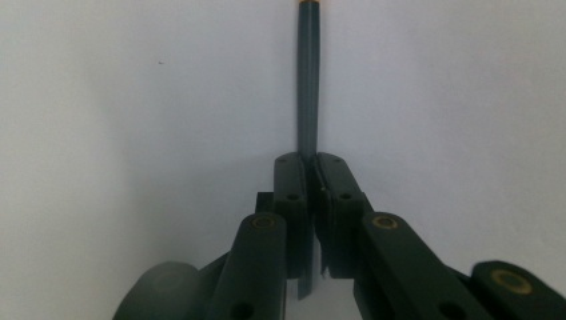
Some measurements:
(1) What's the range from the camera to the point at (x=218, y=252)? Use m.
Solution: 0.115 m
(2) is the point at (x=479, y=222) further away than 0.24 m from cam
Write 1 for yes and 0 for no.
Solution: 0
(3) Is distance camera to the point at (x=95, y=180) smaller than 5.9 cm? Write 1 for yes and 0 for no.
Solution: 0
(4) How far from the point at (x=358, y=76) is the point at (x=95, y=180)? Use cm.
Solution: 11.1 cm
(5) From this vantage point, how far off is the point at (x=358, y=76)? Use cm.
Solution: 11.0 cm
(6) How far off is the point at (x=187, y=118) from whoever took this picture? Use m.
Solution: 0.112 m
